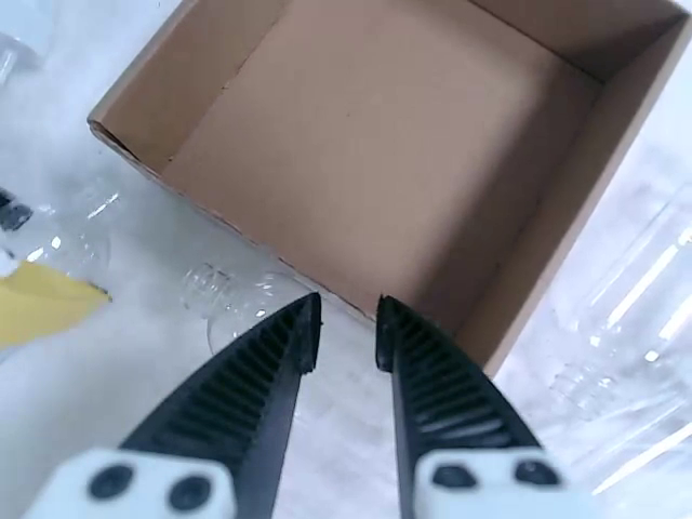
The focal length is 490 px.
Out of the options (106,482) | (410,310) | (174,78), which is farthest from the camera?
(174,78)

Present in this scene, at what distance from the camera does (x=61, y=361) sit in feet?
0.662

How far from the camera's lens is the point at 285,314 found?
129mm

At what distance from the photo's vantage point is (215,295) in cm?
21.0

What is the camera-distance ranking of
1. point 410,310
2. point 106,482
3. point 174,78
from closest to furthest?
point 106,482 → point 410,310 → point 174,78

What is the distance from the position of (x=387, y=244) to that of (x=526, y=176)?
0.072 meters

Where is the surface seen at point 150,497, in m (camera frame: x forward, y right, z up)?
(0.072, -0.030, -0.035)

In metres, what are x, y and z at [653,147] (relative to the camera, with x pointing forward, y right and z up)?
(0.232, 0.140, 0.053)

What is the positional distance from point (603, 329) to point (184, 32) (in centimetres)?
20.6

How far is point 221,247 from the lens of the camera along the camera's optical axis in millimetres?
215

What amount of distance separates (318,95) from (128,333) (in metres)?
0.137

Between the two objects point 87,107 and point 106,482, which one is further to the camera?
point 87,107

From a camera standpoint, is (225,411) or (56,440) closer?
(225,411)

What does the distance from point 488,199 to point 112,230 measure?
6.63 inches

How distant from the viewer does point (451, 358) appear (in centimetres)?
11.1

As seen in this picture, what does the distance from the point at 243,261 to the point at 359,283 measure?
0.052 metres

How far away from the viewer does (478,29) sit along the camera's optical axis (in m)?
0.244

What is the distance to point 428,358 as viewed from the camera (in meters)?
0.111

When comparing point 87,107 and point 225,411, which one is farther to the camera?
point 87,107

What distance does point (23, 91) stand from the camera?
0.233 meters

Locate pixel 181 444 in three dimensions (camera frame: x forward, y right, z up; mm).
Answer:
(84, -30, -32)

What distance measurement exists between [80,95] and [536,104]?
0.218 meters

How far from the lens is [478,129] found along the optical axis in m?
0.231
